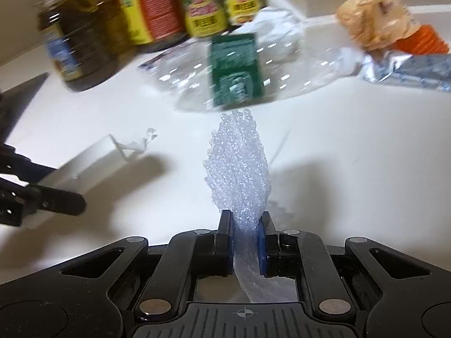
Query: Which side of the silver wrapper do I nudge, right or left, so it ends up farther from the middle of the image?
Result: left
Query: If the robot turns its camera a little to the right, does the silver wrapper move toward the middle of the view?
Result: yes
